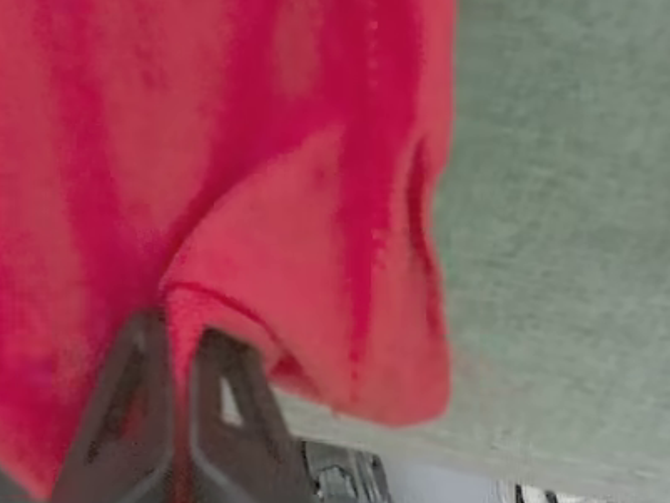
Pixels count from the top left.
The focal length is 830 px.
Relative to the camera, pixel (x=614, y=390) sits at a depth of 144 millimetres.
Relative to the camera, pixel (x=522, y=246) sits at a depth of 133 millimetres.
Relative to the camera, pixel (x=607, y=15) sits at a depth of 116 millimetres.
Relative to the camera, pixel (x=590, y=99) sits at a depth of 122 millimetres.
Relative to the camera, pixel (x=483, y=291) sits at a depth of 136 millimetres.
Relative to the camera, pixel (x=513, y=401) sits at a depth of 146 millimetres.
